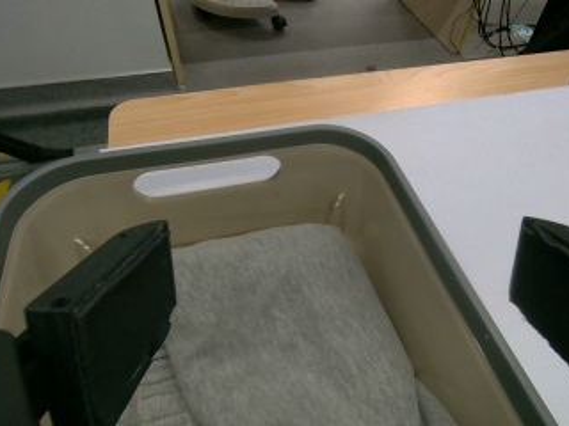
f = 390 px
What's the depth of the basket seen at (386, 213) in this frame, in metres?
0.212 m
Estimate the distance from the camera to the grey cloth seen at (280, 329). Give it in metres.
0.193 m
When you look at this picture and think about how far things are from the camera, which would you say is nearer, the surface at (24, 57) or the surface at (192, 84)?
the surface at (24, 57)
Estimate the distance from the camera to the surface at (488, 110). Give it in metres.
0.382 m
